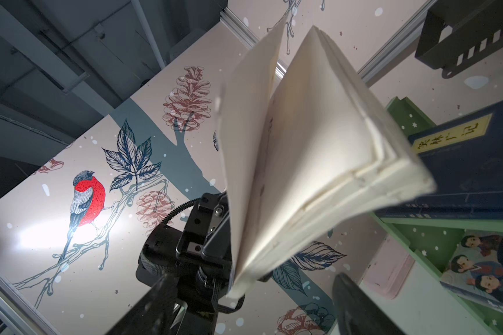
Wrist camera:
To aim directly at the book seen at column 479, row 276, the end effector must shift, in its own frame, down.
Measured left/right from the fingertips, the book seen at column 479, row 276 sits 29.6 centimetres right.
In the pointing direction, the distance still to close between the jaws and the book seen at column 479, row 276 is 10.6 centimetres.
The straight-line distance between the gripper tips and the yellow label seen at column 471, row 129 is 30.0 centimetres.
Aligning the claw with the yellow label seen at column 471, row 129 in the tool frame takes 25.3 centimetres right and 2.6 centimetres up.
